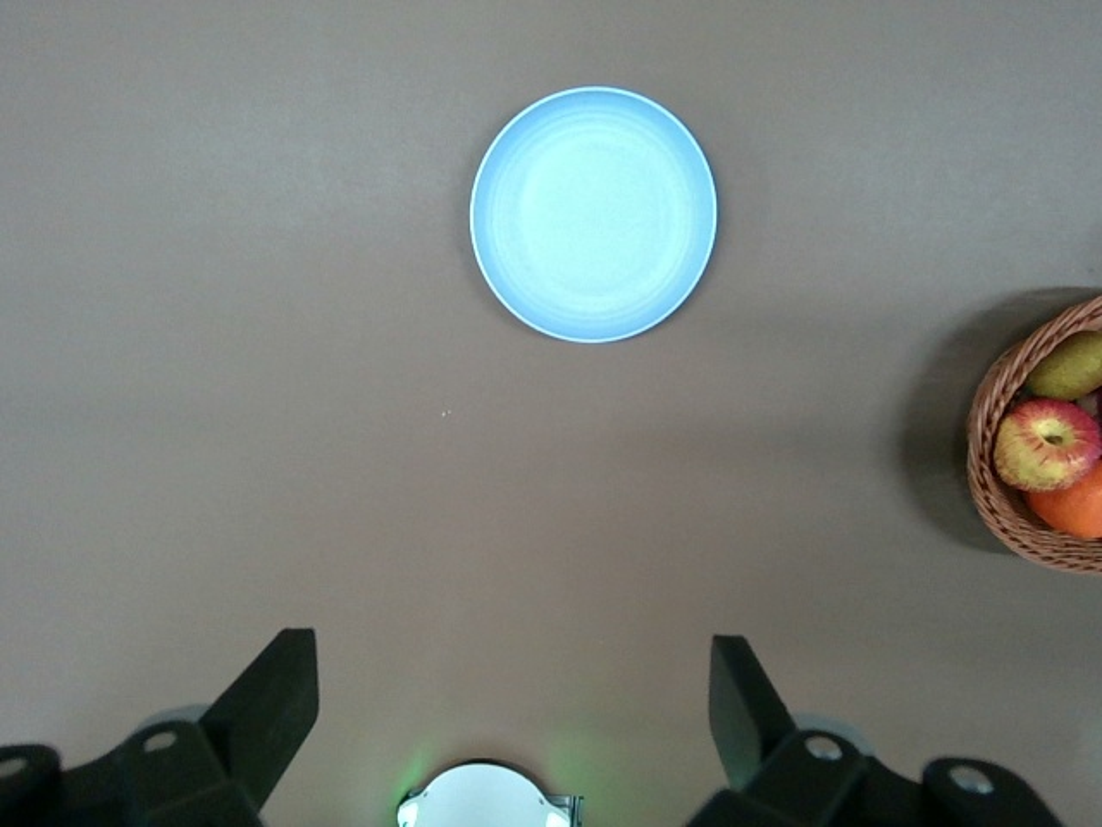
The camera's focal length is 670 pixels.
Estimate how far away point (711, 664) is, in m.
0.15
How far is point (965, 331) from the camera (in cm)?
58.0
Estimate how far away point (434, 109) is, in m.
0.54
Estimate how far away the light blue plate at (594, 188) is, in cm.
53.0
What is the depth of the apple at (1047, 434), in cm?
52.4
